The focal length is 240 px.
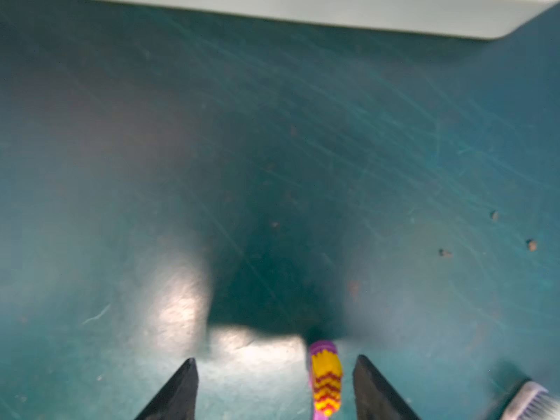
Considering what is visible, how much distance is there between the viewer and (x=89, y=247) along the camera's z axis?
0.09m

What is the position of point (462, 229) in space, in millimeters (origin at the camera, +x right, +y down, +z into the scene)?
(77, 8, 100)

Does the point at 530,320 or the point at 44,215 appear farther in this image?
the point at 530,320

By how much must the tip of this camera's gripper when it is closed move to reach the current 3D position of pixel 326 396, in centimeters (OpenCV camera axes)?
(2.1, 1.4, 0.1)

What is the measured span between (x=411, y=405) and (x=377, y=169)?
0.11 metres

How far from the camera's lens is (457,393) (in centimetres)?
11.3

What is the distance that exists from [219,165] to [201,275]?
4.3cm

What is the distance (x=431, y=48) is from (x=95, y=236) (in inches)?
5.58

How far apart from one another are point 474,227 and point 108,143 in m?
0.15

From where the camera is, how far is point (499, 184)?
0.323ft

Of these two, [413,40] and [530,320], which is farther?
[530,320]

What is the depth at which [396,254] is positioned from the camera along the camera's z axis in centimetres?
10.0

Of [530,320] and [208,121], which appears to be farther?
[530,320]

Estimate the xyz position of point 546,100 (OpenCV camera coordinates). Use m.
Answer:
(0.100, -0.038, 0.095)

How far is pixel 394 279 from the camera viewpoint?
10.2 cm

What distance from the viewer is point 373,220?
97mm

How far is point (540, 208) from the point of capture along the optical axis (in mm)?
101

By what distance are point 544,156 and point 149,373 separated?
0.614 feet

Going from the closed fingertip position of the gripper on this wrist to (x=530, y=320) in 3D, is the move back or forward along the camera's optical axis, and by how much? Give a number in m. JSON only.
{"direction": "forward", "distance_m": 0.018}

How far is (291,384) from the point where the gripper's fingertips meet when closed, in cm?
2.7

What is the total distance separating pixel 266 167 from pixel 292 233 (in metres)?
0.03

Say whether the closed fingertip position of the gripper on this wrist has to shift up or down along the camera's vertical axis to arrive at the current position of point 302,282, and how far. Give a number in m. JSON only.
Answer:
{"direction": "up", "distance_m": 0.028}

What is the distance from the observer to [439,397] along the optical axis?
0.11 m

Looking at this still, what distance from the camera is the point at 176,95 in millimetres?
85

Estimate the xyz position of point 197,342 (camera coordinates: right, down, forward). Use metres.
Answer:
(-0.037, 0.055, 0.100)
